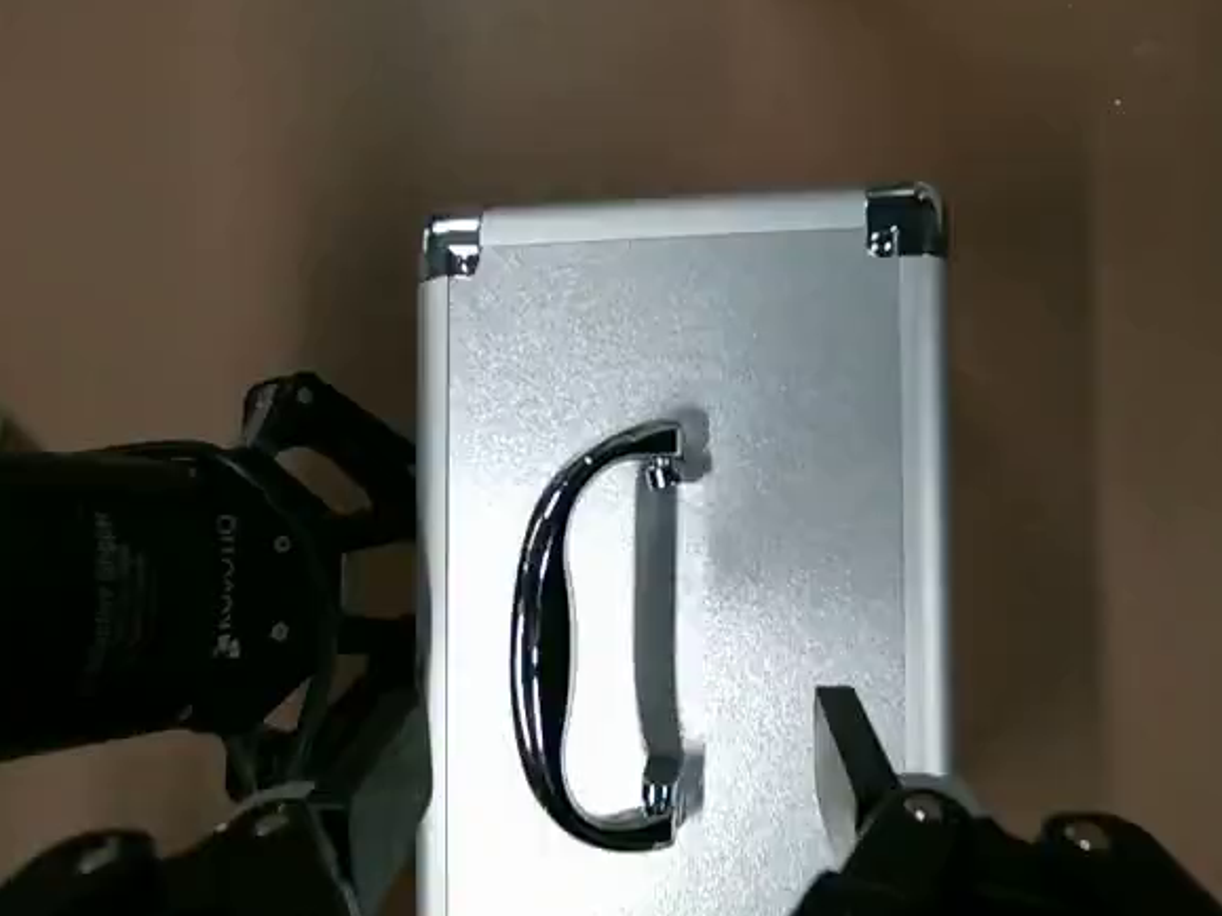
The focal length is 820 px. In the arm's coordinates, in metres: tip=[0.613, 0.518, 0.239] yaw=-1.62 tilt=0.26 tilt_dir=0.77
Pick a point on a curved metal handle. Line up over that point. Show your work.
Curved metal handle: at (539, 627)
Where the gripper would land: (692, 631)
Offset right in the picture ≈ -0.040 m
Offset up in the picture ≈ 0.002 m
Picture right, in the arm's axes = (cos(yaw), sin(yaw)) = (cos(-1.62), sin(-1.62)) = (-0.049, -0.999)
Picture up, in the arm's axes = (-sin(yaw), cos(yaw)) = (0.999, -0.049)
Move = offset right · picture right + offset up · picture up = -0.040 · (-0.049, -0.999) + 0.002 · (0.999, -0.049) = (0.004, 0.040) m
Target = tip + move = (0.613, 0.518) + (0.004, 0.040) = (0.617, 0.558) m
Distance to move = √(0.004² + 0.040²) = 0.040 m
Lined up to begin with (within 0.02 m)? 0.040 ≥ 0.02, so no
